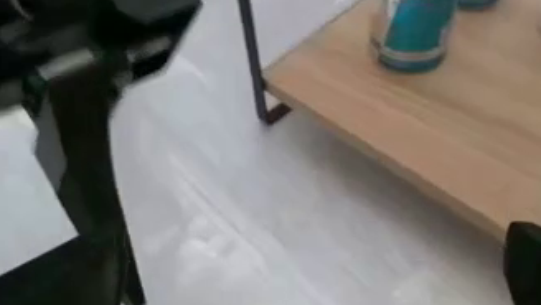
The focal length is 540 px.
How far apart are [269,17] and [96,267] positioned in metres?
0.426

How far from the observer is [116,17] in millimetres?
179

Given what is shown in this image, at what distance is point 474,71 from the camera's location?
13.68 inches

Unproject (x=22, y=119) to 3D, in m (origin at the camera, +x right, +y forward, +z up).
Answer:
(-0.202, 0.435, 0.027)

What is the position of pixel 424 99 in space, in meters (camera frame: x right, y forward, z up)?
(0.097, 0.336, 0.033)

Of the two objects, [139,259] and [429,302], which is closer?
[429,302]

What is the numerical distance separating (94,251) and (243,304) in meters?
0.232

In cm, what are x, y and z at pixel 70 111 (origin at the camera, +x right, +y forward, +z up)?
(-6.2, 16.6, 1.3)

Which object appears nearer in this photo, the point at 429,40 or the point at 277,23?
the point at 429,40

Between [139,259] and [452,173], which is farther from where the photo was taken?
[139,259]

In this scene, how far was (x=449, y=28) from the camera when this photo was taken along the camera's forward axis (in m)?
0.333

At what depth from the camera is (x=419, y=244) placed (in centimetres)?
32.3

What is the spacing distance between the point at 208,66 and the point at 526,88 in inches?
9.67

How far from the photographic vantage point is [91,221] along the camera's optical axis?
0.573 feet

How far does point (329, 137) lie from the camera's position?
0.386 metres

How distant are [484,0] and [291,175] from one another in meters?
0.184

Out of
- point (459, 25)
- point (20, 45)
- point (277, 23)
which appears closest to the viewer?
point (20, 45)

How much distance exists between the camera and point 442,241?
0.323 m

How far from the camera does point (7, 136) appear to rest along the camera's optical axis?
0.424 metres

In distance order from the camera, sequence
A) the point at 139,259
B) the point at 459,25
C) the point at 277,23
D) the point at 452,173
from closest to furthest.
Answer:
the point at 452,173, the point at 139,259, the point at 459,25, the point at 277,23

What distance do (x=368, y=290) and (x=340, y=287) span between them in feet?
0.053

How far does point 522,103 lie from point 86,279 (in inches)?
12.07

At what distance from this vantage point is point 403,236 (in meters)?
0.328
